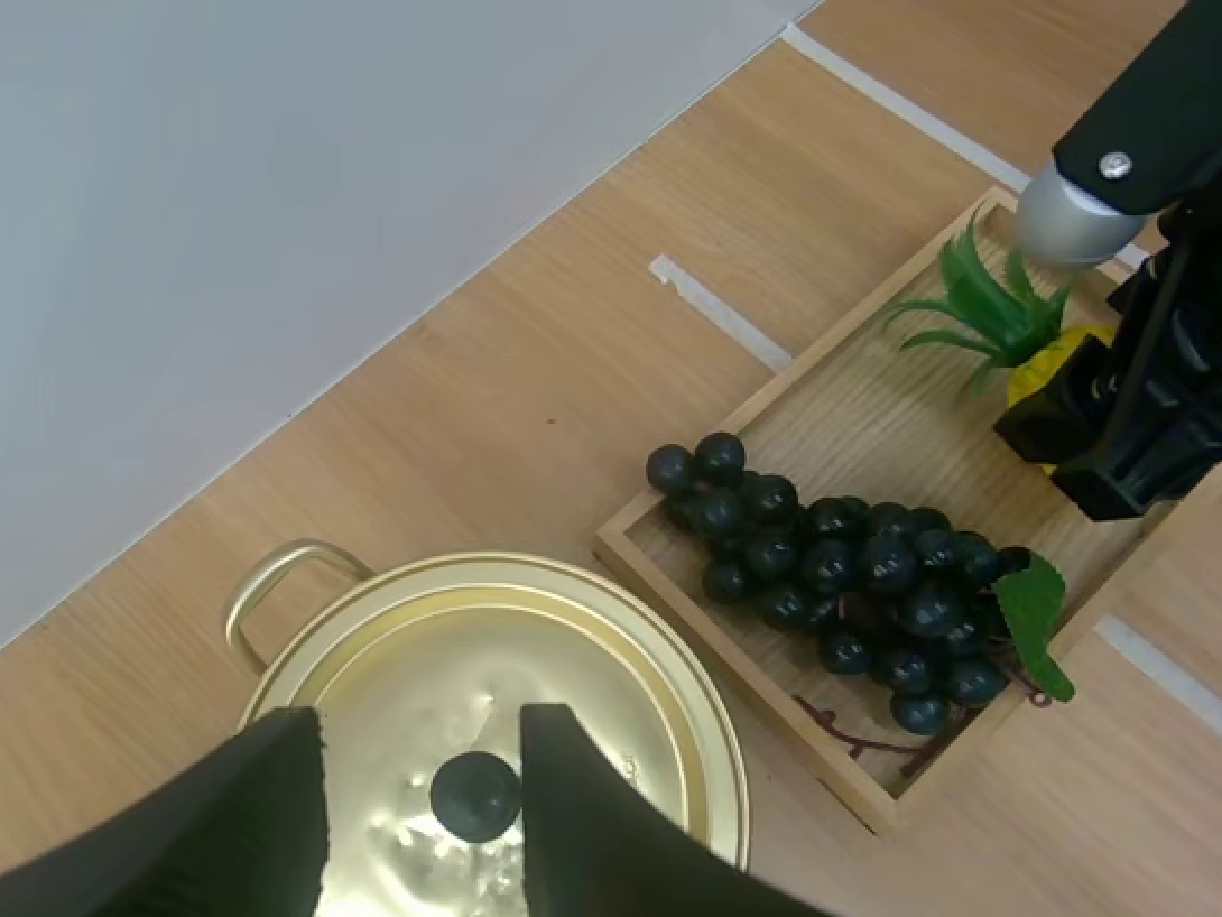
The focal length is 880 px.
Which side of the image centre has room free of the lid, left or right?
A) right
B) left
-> A
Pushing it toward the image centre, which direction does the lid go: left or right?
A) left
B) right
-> B
